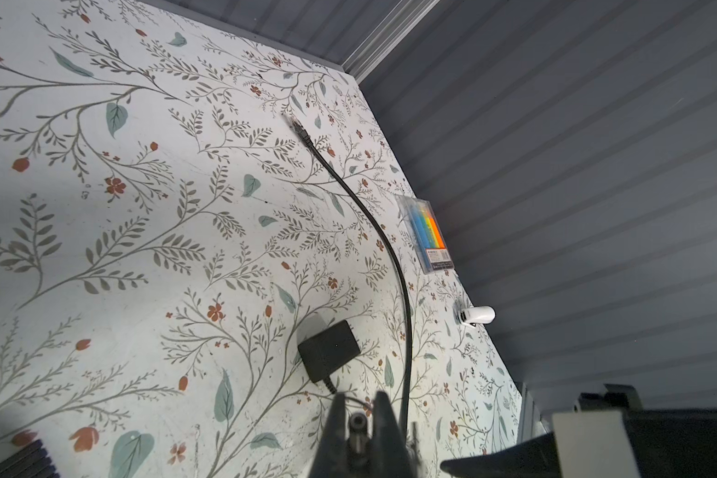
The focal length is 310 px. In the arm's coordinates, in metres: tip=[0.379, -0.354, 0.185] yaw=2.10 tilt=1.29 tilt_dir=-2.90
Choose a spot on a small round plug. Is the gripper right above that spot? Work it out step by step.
Small round plug: pixel (356, 428)
Spot straight below the gripper: (161, 467)
Gap right in the picture ≈ -0.004 m
Gap up in the picture ≈ -0.006 m (as if seen from straight overhead; perspective puts the point's pixel above the landing spot)
Picture right, in the arm's axes = (cos(yaw), sin(yaw)) = (cos(2.10), sin(2.10)) = (-0.505, 0.863)
Picture up, in the arm's axes = (-sin(yaw), cos(yaw)) = (-0.863, -0.505)
Move = gap right × picture right + gap up × picture up = -0.004 × (-0.505, 0.863) + (-0.006) × (-0.863, -0.505) = (0.007, 0.000) m
Target = tip + move = (0.379, -0.354) + (0.007, 0.000) = (0.386, -0.354) m
Distance to move = √(0.007² + 0.000²) = 0.007 m
Lined up (within 0.02 m)? 0.007 < 0.02, so yes
